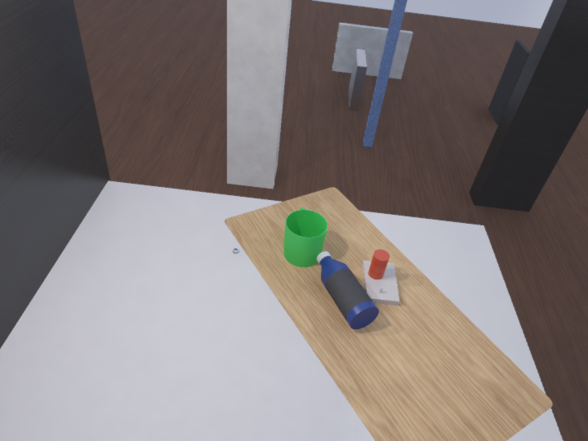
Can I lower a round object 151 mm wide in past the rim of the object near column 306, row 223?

No

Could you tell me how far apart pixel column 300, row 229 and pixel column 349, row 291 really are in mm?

213 mm

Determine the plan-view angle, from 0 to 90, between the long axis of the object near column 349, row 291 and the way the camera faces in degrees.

29 deg

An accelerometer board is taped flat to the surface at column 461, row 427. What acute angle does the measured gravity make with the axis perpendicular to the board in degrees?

0 deg

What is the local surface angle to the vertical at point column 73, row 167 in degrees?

0 deg

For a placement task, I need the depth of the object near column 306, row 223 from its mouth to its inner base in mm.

88 mm

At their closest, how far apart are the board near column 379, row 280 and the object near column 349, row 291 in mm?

13 mm

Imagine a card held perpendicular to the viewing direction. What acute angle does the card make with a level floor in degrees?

49 deg

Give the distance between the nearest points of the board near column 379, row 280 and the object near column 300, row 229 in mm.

93 mm

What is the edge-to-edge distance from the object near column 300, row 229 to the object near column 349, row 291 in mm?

6 mm

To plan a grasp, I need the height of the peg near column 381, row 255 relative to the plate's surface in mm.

57 mm

